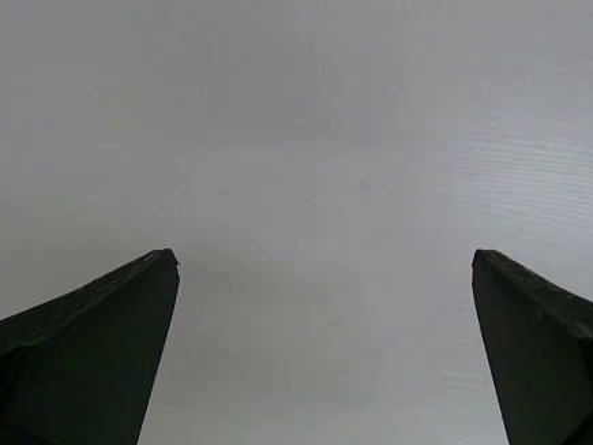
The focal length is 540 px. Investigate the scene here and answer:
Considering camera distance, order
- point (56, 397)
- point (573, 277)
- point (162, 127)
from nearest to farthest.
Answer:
point (56, 397), point (573, 277), point (162, 127)

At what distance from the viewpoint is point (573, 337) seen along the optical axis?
8.1 cm

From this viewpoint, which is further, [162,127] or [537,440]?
[162,127]

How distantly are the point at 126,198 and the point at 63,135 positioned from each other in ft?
0.178

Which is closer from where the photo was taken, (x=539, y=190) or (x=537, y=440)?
(x=537, y=440)

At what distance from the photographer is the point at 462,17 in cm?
30.0

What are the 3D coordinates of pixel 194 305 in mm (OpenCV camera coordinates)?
(-59, 48, 318)

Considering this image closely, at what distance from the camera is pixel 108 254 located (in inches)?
12.75

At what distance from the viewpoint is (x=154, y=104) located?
32.1cm

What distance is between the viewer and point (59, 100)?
1.077 feet

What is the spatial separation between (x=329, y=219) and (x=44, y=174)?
0.172 m

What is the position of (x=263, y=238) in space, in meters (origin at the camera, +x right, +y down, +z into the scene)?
(-0.018, 0.009, 0.313)

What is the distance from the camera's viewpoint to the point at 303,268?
31.0 centimetres

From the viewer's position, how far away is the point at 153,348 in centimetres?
13.7

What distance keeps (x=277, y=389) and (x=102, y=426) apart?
21.0 centimetres

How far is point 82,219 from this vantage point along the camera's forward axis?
32.6 centimetres

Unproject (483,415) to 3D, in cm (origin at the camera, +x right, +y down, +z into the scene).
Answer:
(10.6, 11.0, 29.8)

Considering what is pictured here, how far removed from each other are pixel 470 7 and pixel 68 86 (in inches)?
9.59

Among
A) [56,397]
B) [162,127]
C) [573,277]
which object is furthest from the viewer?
[162,127]

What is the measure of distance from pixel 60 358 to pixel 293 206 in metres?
0.222

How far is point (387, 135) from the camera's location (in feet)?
0.999

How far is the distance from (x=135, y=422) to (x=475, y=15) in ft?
0.911

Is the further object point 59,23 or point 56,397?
point 59,23
